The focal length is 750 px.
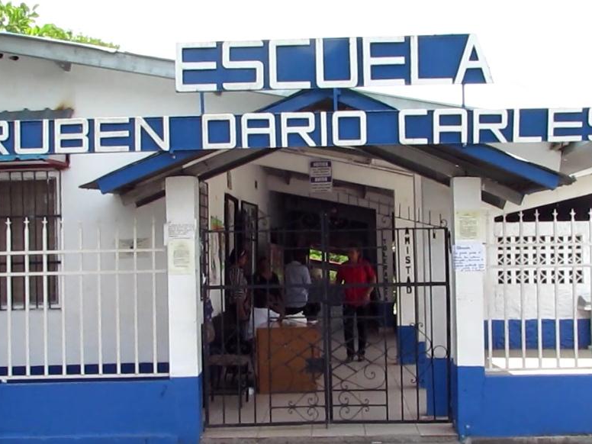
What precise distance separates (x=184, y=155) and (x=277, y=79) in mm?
1000

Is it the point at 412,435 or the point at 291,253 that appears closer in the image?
the point at 412,435

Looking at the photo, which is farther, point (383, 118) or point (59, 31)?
point (59, 31)

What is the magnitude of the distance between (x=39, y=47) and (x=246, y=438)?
453 centimetres

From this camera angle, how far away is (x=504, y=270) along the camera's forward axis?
21.4 feet

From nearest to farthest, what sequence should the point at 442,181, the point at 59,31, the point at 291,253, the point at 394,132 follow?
1. the point at 394,132
2. the point at 442,181
3. the point at 291,253
4. the point at 59,31

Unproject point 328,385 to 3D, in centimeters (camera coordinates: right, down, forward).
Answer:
(30, 149, 683)

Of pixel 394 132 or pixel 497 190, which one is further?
pixel 497 190

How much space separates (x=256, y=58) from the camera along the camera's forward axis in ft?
20.0

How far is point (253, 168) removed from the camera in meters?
12.6

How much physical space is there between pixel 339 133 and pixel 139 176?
1.80m

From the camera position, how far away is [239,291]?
8374 mm

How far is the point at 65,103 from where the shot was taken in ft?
27.4

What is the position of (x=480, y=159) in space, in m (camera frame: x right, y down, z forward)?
(1.54, -0.52, 6.22)

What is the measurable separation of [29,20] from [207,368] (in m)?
13.3

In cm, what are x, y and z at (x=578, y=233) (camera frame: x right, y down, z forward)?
(395, 15, 1035)

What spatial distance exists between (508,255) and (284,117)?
384 cm

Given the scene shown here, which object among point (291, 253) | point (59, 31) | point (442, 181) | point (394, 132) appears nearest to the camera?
point (394, 132)

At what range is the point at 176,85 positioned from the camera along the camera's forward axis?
6.06 metres

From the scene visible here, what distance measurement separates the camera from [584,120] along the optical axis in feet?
19.2

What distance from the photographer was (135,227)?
650 centimetres

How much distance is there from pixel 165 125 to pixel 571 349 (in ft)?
24.5

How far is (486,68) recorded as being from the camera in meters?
5.96
